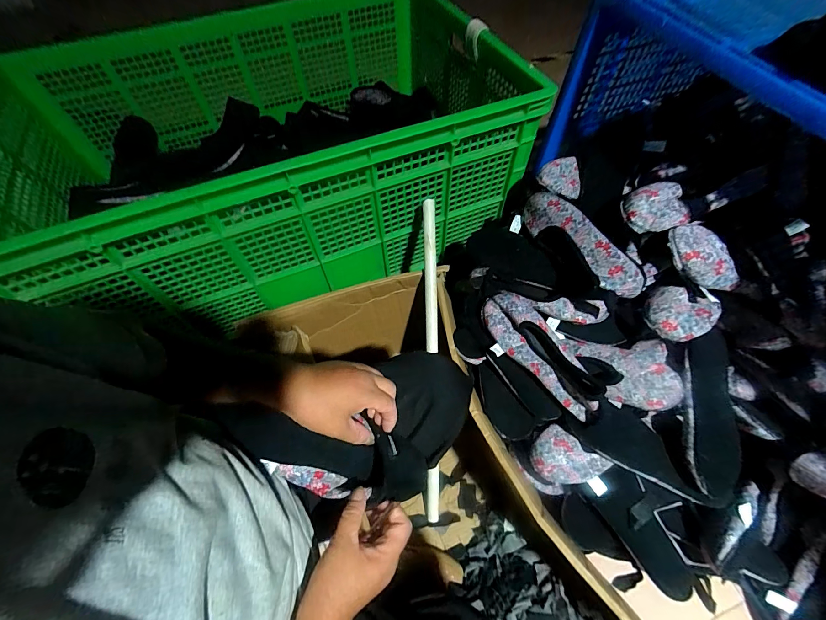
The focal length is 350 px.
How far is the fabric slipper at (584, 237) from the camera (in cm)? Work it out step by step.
Edge pixels: (527, 200), (644, 288)
Physical span parallel to the image plane ≈ 25.9 cm
Span in pixels = √((644 − 527)² + (288 − 200)²) = 146 px
Depth = focal length × physical span / span in pixels = 350 × 25.9 / 146 = 62.1 cm
